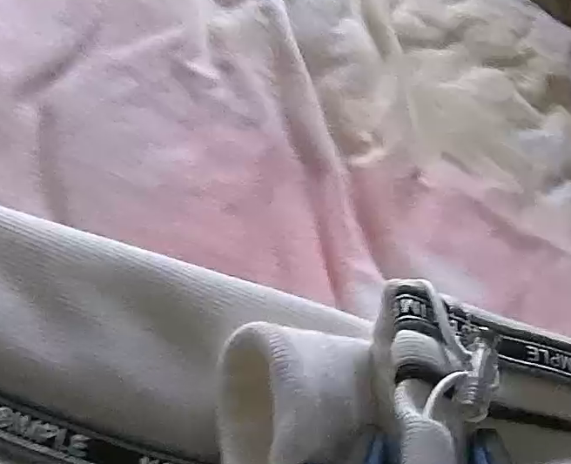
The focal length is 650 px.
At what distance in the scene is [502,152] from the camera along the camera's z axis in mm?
346

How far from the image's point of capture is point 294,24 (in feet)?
1.146

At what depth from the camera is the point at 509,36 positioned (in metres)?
0.443

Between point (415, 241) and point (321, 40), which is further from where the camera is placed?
point (321, 40)

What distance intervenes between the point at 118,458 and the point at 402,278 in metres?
0.147

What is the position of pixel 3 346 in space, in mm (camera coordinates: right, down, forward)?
(-67, 25, 141)

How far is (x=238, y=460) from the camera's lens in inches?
5.34

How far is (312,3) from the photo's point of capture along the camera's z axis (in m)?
0.369

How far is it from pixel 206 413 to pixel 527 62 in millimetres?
373

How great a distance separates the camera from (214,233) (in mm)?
232

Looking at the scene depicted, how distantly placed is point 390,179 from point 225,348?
164 millimetres

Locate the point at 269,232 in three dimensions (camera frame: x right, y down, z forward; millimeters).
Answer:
(-6, 0, 245)

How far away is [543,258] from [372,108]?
0.115 m

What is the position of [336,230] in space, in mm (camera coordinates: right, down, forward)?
(20, -1, 261)

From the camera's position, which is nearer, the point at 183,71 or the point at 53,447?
the point at 53,447

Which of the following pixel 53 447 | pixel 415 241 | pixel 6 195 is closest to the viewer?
pixel 53 447

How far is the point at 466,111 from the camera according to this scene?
0.359 m

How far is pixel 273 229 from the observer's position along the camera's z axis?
9.76 inches

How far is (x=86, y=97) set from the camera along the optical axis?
24.5 cm

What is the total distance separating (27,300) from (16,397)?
2.4cm

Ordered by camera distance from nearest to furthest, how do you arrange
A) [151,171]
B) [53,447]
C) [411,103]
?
[53,447]
[151,171]
[411,103]

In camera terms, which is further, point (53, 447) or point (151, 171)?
point (151, 171)
